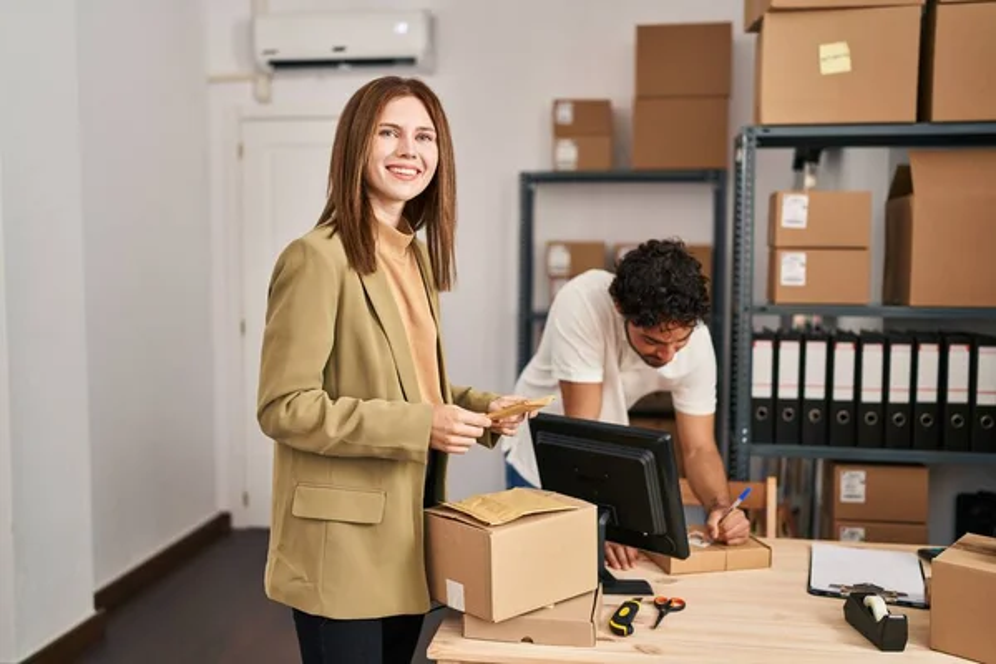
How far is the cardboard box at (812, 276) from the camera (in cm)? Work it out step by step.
Endpoints: (768, 276), (870, 276)
True size ≈ 29.0 cm
Size in the image = 870 - 768 = 102 px
Focal length ≈ 890 px
Distance from the camera = focal length × true size / size in the image = 890 × 29.0 / 102 = 253.0 cm
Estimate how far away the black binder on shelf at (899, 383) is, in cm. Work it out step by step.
Endpoints: (901, 333), (898, 449)
True size ≈ 33.2 cm
Size in the image = √((901 - 898)² + (449 - 333)²) = 116 px
Distance from the camera = focal length × true size / size in the image = 890 × 33.2 / 116 = 254.7 cm
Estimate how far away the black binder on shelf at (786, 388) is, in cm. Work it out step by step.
Endpoints: (790, 331), (787, 444)
True size ≈ 32.9 cm
Size in the image = √((790 - 787)² + (444 - 331)²) = 113 px
Distance from the camera = focal length × true size / size in the image = 890 × 32.9 / 113 = 259.1 cm
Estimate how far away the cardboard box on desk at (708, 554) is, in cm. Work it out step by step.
Endpoints: (645, 557), (771, 547)
True size ≈ 25.1 cm
Size in the image = √((771 - 645)² + (557 - 547)²) = 126 px
Distance from the camera = focal length × true size / size in the image = 890 × 25.1 / 126 = 177.3 cm
